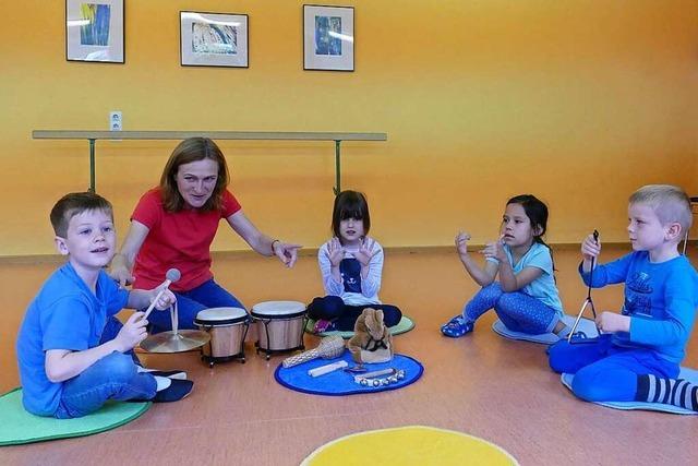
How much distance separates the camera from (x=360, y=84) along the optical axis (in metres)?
4.98

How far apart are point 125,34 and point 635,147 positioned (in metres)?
4.39

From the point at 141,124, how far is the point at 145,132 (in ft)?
1.80

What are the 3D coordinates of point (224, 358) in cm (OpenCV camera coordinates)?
(-45, 46, 221)

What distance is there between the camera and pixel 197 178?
2.38 metres

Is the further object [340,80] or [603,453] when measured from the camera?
[340,80]

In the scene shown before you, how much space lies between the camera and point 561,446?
155 cm

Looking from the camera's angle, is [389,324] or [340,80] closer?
[389,324]

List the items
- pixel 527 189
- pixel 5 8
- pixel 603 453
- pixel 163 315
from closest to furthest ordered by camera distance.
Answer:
pixel 603 453
pixel 163 315
pixel 5 8
pixel 527 189

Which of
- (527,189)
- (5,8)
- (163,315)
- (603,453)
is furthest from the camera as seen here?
(527,189)

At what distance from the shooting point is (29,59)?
14.8 feet

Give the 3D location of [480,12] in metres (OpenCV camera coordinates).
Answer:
(1.10, -1.85, 5.08)

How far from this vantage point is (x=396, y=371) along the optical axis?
208cm

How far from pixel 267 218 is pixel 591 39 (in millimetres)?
3183

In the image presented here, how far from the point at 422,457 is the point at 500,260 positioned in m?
1.17

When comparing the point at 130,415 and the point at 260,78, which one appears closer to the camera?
the point at 130,415

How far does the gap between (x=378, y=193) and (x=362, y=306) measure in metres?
2.46

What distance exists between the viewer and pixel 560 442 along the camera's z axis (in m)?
1.58

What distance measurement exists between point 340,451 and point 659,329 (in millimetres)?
1019

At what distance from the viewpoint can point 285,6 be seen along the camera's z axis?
4805 millimetres

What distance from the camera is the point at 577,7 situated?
5.18 metres

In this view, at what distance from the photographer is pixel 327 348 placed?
2236 mm

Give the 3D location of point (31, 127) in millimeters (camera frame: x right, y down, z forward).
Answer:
(-2393, -796, 4559)
